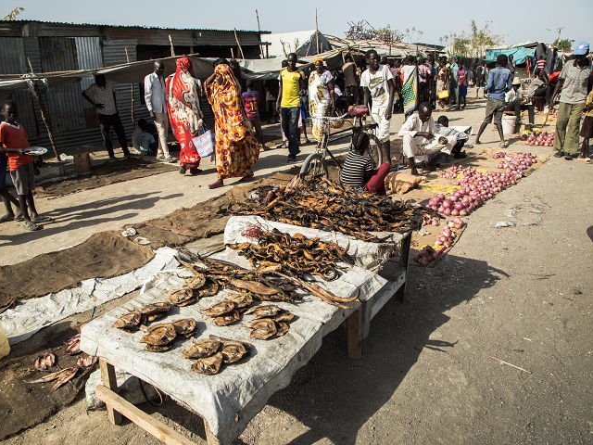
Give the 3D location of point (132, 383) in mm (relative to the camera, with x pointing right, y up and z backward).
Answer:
(-1092, -1067, -3011)

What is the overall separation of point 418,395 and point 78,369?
2478mm

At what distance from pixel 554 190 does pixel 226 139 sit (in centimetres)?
549

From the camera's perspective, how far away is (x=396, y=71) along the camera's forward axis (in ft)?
47.8

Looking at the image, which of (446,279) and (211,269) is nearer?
(211,269)

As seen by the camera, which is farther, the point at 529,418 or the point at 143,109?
the point at 143,109

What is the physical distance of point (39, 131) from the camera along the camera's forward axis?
11782mm

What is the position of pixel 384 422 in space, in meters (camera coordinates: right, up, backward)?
(0.55, -1.26, -2.90)

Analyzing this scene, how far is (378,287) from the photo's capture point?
340 centimetres

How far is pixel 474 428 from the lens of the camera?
2.83 meters

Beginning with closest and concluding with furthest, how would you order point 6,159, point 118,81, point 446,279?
1. point 446,279
2. point 6,159
3. point 118,81

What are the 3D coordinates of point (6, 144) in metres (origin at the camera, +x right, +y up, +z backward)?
(-3.72, 1.00, -5.77)

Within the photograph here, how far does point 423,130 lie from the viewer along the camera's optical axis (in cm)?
845

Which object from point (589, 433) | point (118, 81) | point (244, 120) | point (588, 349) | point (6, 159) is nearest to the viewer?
point (589, 433)

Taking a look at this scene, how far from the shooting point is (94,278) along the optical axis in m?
4.72

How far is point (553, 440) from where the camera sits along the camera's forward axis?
8.98 ft

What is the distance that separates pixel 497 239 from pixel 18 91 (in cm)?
1158

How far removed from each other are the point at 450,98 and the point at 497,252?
15177 millimetres

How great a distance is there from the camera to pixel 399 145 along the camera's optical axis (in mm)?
11302

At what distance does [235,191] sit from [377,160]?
8.93ft

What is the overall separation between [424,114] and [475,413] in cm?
622

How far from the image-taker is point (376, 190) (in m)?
5.28

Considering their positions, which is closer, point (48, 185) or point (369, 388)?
point (369, 388)
